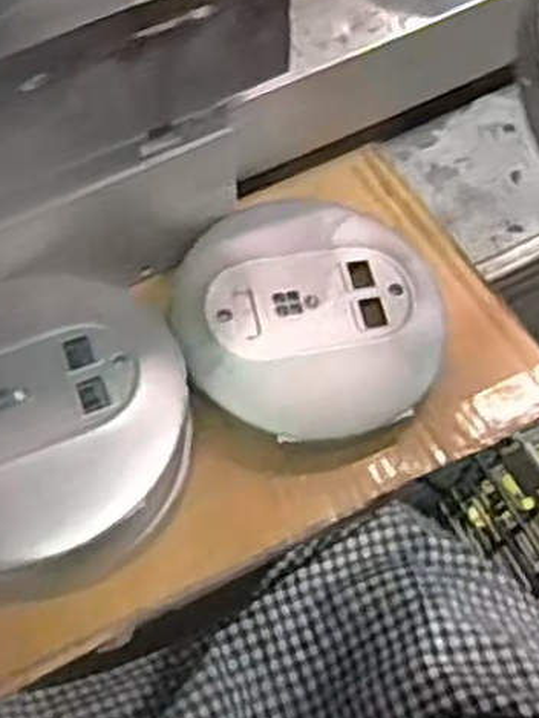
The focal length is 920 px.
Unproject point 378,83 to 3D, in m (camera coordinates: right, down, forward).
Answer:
(0.057, -0.143, 0.464)

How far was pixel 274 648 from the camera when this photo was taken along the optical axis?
2.183 feet

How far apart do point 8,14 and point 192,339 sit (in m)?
0.184

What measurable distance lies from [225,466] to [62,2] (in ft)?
0.733

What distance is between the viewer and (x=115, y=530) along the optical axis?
38.6 centimetres

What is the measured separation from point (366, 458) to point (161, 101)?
190 mm

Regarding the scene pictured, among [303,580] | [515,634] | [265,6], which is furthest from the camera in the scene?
[303,580]

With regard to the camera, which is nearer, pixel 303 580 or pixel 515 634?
pixel 515 634

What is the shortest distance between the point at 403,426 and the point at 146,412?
0.127 meters

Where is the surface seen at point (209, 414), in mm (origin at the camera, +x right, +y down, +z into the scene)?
(-29, 25, 449)

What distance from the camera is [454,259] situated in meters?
0.510

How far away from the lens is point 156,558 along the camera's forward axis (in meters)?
0.428

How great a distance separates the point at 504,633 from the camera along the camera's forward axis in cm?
63.0

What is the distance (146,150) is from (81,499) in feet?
0.509

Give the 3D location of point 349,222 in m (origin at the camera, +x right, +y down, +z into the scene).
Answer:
(0.043, -0.074, 0.487)

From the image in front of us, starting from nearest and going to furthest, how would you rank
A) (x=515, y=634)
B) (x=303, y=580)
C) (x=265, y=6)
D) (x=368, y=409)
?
(x=265, y=6), (x=368, y=409), (x=515, y=634), (x=303, y=580)

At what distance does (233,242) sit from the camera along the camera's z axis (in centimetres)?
47.7

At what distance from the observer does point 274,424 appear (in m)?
0.436

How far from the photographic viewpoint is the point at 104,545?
0.388 m

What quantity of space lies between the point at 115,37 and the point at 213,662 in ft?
1.492

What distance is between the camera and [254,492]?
0.437 meters

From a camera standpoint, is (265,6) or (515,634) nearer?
(265,6)
